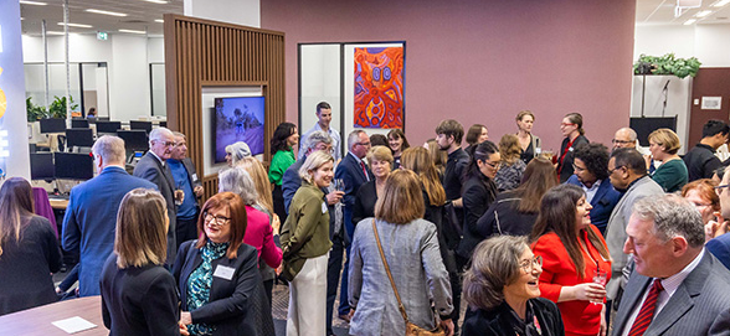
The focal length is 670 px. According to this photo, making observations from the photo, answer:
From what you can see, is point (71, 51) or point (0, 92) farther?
point (71, 51)

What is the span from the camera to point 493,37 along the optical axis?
966cm

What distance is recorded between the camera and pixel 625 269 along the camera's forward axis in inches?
149

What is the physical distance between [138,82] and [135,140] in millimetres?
11286

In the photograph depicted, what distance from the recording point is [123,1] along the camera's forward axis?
36.0ft

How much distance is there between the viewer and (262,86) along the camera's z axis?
755cm

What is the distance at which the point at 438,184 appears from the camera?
4.59 meters

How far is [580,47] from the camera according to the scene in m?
9.37

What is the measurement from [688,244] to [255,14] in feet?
22.4

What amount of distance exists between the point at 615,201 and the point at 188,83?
12.1ft

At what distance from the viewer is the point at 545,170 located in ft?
12.5

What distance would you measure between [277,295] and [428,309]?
311 cm

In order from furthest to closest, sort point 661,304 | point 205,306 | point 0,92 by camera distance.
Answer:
1. point 0,92
2. point 205,306
3. point 661,304

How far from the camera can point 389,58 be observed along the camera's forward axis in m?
10.2

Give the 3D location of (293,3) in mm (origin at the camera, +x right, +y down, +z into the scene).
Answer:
(-1101, -2535, 10207)

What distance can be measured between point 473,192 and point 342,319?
1.50 m

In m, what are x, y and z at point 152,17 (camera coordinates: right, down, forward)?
(-4.67, -3.30, 14.34)

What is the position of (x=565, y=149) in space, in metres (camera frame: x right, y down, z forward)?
(2.12, -0.20, 7.36)

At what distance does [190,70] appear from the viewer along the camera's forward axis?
5981mm

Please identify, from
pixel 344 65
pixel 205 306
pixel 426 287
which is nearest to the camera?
pixel 205 306

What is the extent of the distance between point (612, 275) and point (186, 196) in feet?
10.5

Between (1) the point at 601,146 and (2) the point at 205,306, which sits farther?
(1) the point at 601,146

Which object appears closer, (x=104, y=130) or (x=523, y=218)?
(x=523, y=218)
